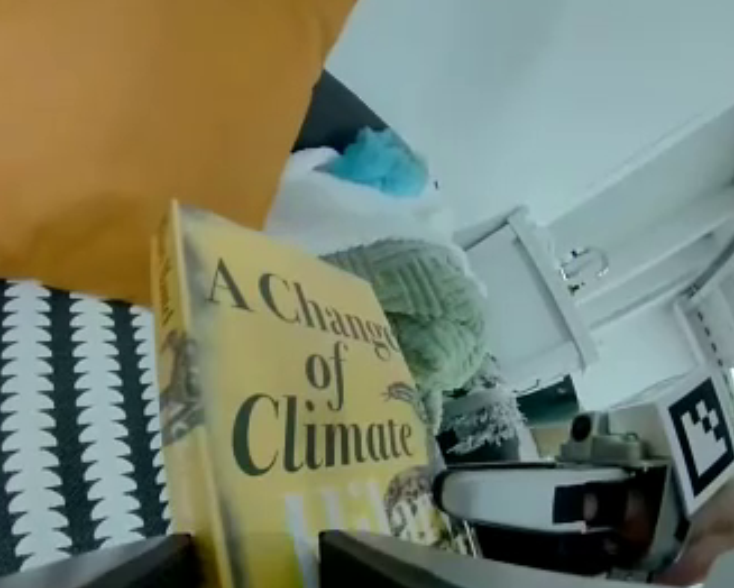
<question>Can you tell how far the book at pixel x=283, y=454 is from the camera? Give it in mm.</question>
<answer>Depth: 100 mm.</answer>
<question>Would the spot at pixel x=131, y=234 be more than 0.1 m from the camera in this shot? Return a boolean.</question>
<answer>true</answer>
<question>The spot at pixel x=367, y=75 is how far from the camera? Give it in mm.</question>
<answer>Approximately 550 mm.</answer>
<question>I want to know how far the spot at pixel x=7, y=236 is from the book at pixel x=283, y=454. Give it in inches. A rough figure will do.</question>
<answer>roughly 11 in</answer>
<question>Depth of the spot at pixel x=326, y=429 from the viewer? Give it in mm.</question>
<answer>Approximately 118 mm.</answer>
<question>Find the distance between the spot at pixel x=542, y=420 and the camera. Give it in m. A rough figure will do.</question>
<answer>The camera is 2.17 m from the spot at pixel x=542, y=420.</answer>
